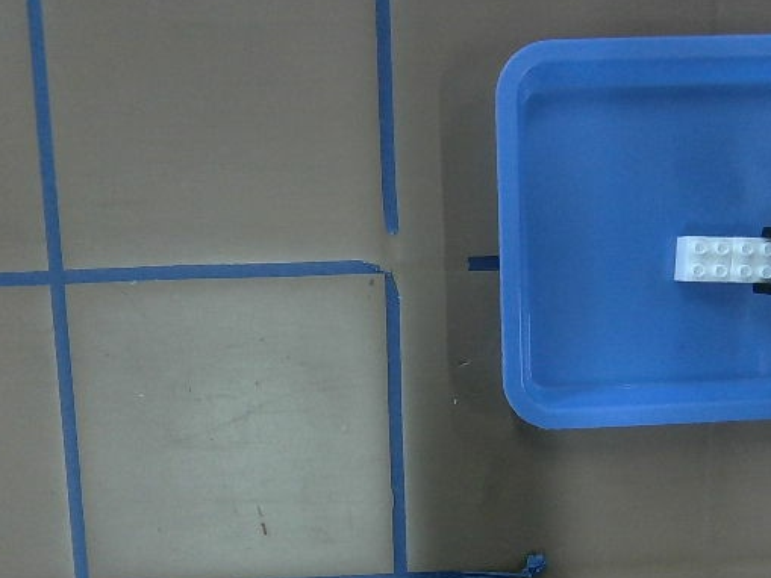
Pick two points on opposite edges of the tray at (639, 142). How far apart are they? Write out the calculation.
Actual size ≈ 26.2 cm
Opposite edges: (695, 36), (704, 421)
Size in pixels = √((704 − 695)² + (421 − 36)²) = 385 px
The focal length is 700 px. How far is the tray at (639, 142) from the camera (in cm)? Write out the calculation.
Distance from the camera = focal length × actual size ÷ size in pixels = 700 × 26.2 ÷ 385 = 47.6 cm
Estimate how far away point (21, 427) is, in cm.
51.4
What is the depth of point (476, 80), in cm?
49.7
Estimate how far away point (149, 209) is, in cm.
50.0
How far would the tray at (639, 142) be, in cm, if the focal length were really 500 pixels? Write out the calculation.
Distance from the camera = focal length × actual size ÷ size in pixels = 500 × 26.2 ÷ 385 = 34.0 cm
